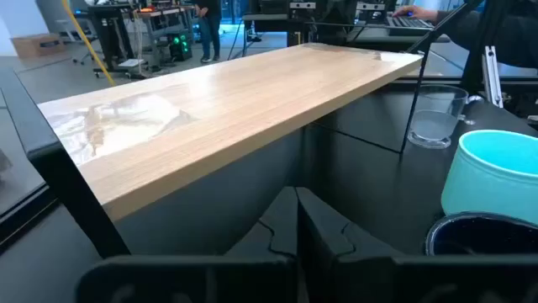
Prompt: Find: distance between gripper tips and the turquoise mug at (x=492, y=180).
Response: 21.1 cm

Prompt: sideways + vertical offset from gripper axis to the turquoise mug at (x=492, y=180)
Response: 17.5 cm right; 4.2 cm down

